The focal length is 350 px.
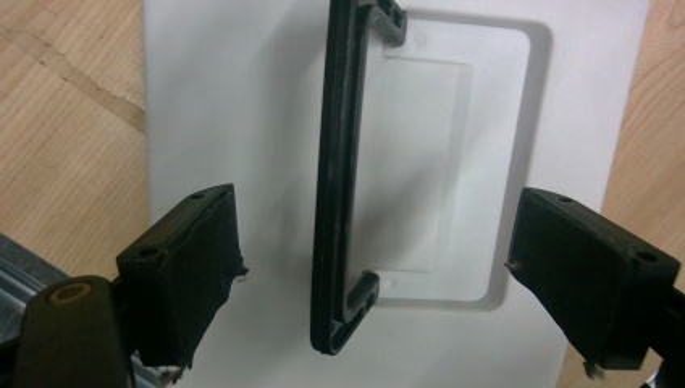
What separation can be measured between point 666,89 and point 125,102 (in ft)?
0.770

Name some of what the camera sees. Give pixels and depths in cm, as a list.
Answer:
- black handle (340, 177): 9.1 cm

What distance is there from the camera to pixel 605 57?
12.7 centimetres

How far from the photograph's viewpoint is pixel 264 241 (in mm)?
140

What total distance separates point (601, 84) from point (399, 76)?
0.247 ft

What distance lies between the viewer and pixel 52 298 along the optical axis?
6.2 cm

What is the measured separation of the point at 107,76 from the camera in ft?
0.481

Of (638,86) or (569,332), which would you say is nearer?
(569,332)

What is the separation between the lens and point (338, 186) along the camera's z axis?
0.091 metres

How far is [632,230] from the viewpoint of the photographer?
166 millimetres

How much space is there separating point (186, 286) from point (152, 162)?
0.254 feet

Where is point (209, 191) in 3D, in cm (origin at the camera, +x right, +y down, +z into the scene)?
(-3.6, -0.1, 9.4)

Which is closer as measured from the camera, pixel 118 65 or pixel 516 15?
pixel 516 15

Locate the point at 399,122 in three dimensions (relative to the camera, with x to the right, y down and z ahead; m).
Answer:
(0.021, -0.027, 0.132)

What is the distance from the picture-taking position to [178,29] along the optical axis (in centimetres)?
12.1

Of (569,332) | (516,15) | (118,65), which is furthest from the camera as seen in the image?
(118,65)

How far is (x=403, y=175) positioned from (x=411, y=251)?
32mm

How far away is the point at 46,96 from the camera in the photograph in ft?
0.485
